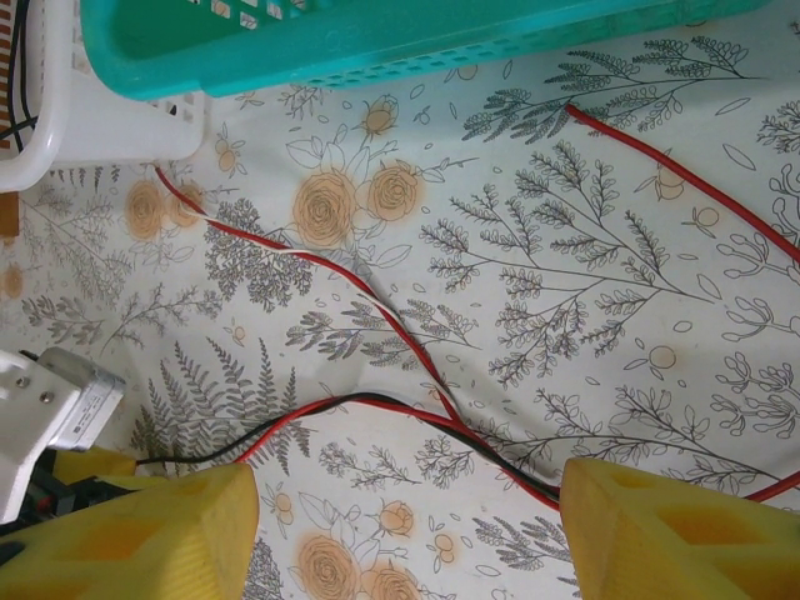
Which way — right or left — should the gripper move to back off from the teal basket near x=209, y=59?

right

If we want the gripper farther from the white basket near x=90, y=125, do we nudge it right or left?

right

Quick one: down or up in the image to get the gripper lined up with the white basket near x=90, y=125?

up

